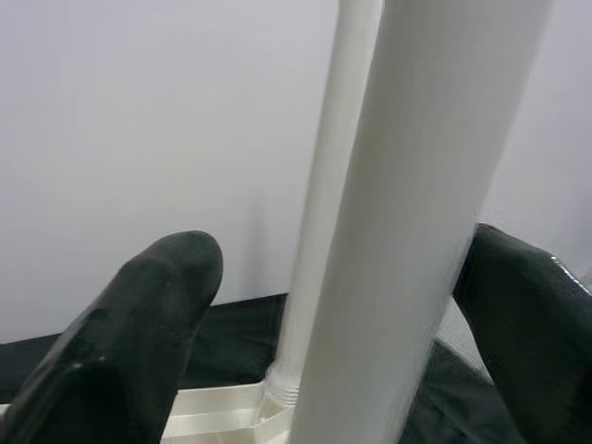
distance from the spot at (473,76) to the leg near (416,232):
29 millimetres
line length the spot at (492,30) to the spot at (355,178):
34 millimetres
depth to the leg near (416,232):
73 millimetres
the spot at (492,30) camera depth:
61 millimetres
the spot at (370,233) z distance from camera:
75 millimetres
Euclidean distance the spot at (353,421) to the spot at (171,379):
45 millimetres
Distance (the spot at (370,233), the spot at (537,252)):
32 millimetres
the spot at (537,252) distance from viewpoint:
72 millimetres
